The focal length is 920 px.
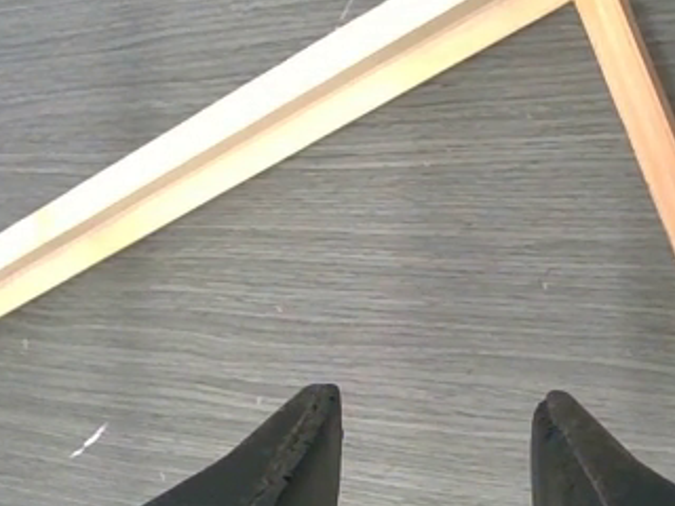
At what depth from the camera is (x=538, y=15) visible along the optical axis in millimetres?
296

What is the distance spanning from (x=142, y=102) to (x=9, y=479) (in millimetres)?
179

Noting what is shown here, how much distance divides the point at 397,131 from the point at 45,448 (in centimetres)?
21.4

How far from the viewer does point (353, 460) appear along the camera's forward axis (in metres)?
0.33

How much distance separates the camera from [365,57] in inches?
11.61

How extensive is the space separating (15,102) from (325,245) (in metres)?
0.18

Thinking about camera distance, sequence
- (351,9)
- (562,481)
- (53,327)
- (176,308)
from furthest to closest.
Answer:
(53,327)
(176,308)
(351,9)
(562,481)

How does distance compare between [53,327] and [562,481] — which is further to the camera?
[53,327]

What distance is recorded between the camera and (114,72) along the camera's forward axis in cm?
39.9

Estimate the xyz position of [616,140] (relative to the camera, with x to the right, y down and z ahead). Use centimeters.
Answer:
(8.9, -3.6, 28.4)

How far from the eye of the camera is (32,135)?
42.4 cm

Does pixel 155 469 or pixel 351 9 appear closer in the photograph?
pixel 351 9

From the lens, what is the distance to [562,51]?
0.29m

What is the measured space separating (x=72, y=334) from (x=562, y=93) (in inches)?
9.17

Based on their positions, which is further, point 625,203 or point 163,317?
point 163,317

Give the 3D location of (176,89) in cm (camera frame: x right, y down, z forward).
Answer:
(-6.3, -6.5, 38.1)

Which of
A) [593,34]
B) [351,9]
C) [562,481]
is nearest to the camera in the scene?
[562,481]

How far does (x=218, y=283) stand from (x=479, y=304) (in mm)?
111

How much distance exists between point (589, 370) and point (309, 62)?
13.5 centimetres

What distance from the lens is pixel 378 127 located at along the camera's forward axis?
1.083 ft

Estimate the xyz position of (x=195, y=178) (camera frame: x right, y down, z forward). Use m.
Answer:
(-0.054, -0.029, 0.364)

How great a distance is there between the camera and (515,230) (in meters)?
0.30

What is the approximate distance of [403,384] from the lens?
1.048 ft
